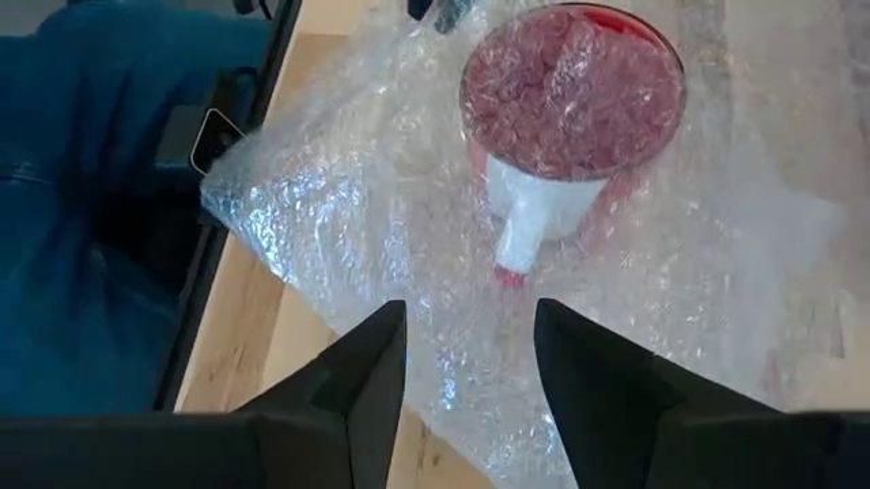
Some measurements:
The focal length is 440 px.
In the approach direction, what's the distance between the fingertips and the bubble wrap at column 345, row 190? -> 17.5cm
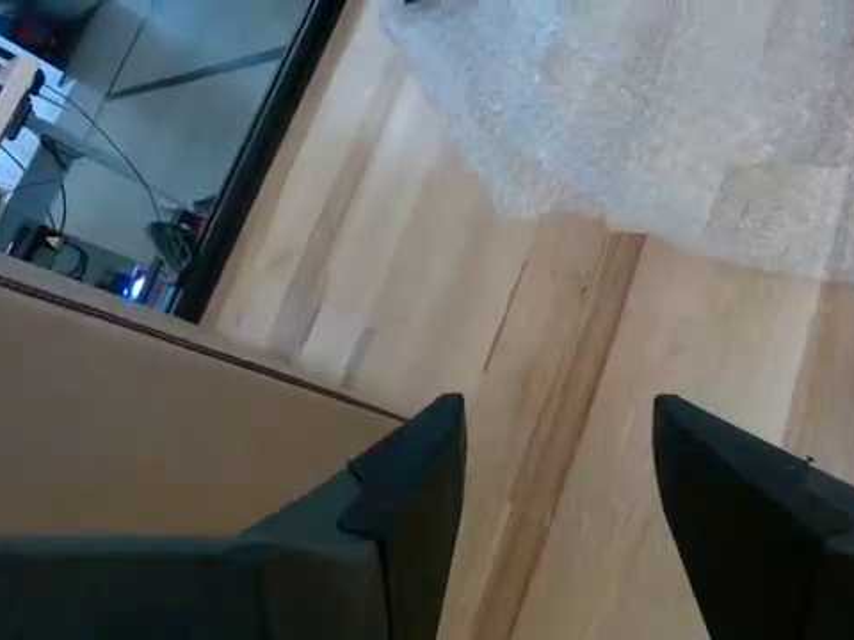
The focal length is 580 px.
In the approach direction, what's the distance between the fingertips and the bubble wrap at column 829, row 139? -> 12.0cm
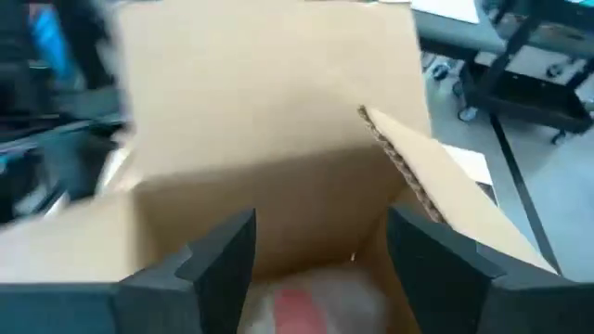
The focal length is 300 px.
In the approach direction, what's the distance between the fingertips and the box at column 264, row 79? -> 10.7cm
